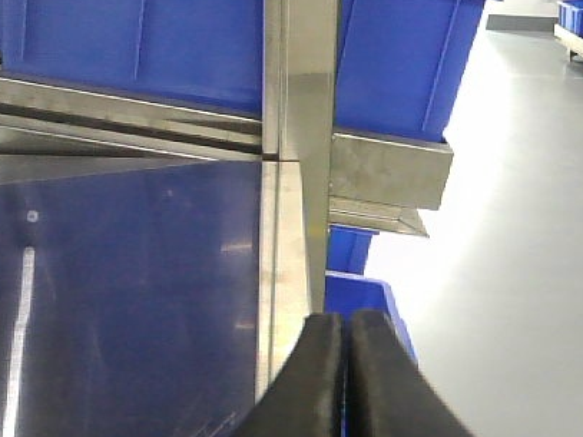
### Find the depth of pixel (x=189, y=307).
It's about 43 cm away.

### Between pixel (x=371, y=175) and pixel (x=175, y=251), which is nearer the lens?
It's pixel (x=175, y=251).

### is pixel (x=121, y=49) further away than 170 cm from cam
no

### What depth would a depth sensor at the camera report for pixel (x=572, y=222)?
The camera is 234 cm from pixel (x=572, y=222).

### Compute the norm of the vector from pixel (x=331, y=103) to pixel (x=121, y=49).
Around 21 cm, point to point.

### what is the distance from camera to pixel (x=331, y=103) minus the distance to pixel (x=66, y=271)
Approximately 16 cm.

